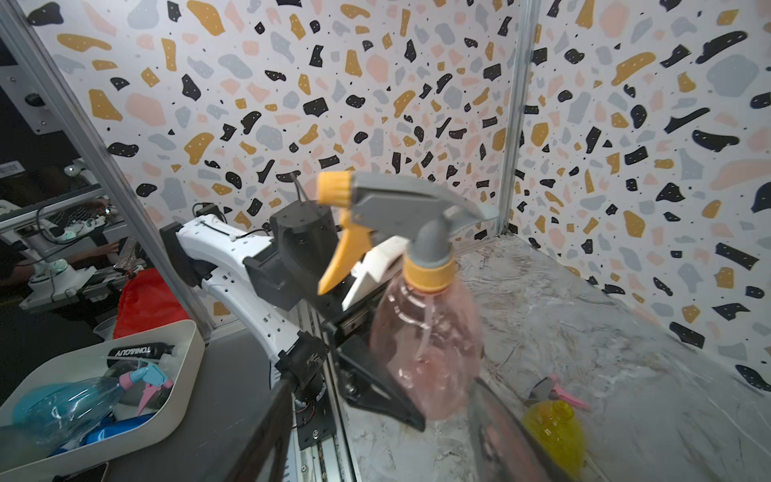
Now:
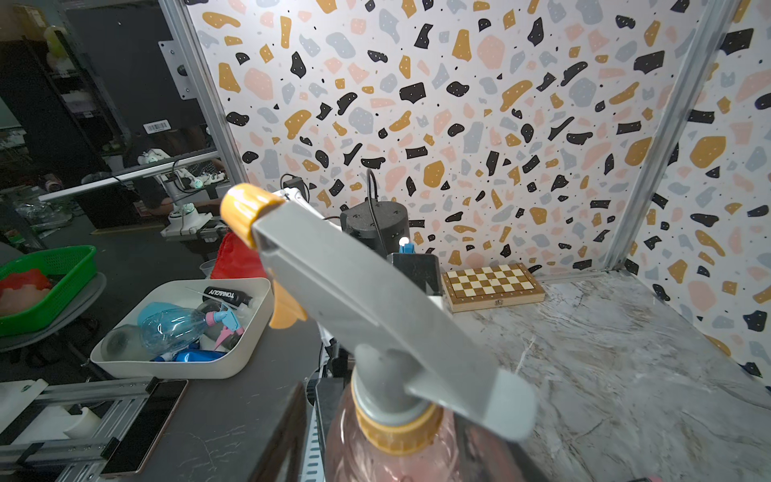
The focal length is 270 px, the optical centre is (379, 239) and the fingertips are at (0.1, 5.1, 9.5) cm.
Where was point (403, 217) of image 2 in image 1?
[327, 211]
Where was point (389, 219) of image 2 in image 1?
[315, 213]
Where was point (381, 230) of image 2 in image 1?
[310, 223]
